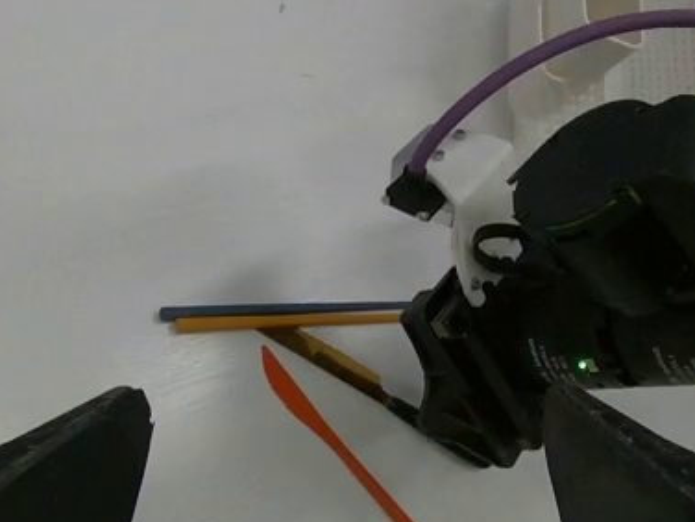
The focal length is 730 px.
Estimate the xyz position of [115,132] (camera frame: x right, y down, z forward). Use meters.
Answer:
(-0.134, -0.073, 0.428)

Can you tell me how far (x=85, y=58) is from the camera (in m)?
0.436

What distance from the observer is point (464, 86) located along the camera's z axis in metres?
0.563

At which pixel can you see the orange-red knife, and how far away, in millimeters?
[359,467], 422 millimeters

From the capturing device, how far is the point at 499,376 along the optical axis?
12.98 inches

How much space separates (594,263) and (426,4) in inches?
15.00

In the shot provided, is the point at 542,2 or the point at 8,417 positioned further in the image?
the point at 542,2

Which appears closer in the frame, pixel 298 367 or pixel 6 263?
pixel 6 263

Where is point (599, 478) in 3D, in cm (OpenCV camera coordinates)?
(4.1, 3.5, 11.2)

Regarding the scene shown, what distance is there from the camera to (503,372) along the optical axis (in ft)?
1.079

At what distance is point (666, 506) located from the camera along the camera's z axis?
8.6 cm

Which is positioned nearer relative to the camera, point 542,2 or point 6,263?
point 6,263

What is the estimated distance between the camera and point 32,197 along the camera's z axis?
0.396 m

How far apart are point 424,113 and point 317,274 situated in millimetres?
160

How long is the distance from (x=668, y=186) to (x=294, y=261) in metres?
0.267

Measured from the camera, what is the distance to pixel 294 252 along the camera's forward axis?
1.487ft

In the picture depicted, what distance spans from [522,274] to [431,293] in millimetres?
44

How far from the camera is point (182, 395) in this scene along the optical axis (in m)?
0.395
